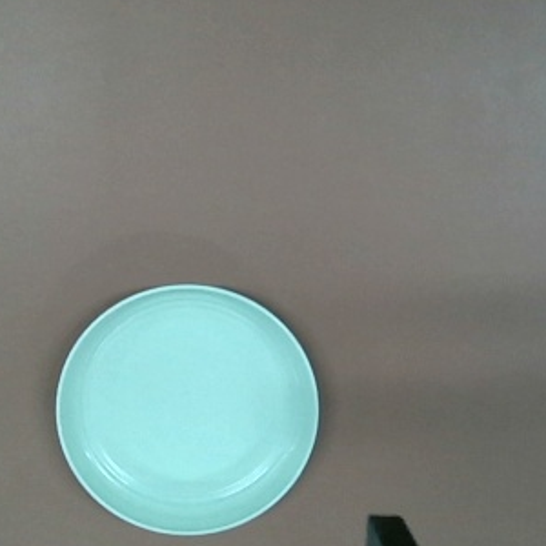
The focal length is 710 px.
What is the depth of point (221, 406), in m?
0.55
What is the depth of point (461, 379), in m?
0.55
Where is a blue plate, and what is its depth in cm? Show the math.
Location: (190, 408)
Edges: (57, 409), (317, 409)
Apparent span = 317 - 57 = 260 px
Actual span ~ 19.8 cm
Distance from the camera = focal length * actual span / apparent span = 710 * 19.8 / 260 = 54.1 cm
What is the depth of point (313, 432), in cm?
53.5
